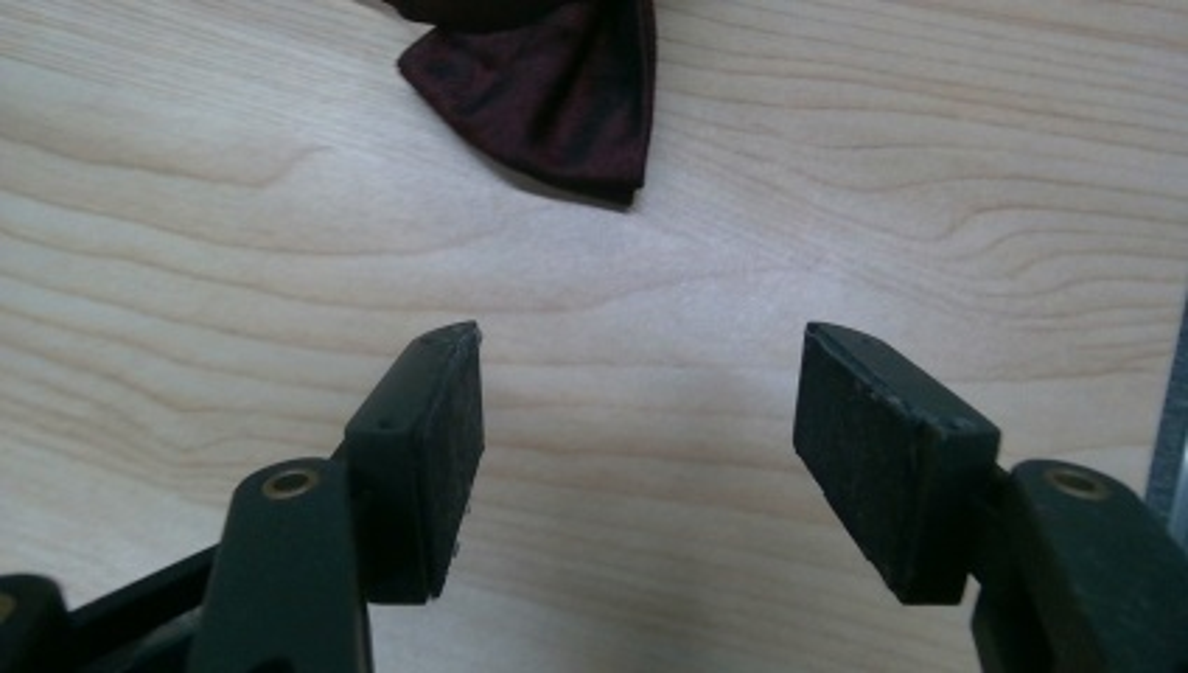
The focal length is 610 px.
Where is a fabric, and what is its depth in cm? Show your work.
Pixel: (533, 74)
Edge pixels: (430, 102), (651, 102)
Apparent size = 651 - 430 = 221 px
True size ≈ 4.9 cm
Distance = focal length * true size / apparent size = 610 * 4.9 / 221 = 13.5 cm
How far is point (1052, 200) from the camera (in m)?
0.136
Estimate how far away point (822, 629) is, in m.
0.132
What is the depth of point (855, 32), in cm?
13.9
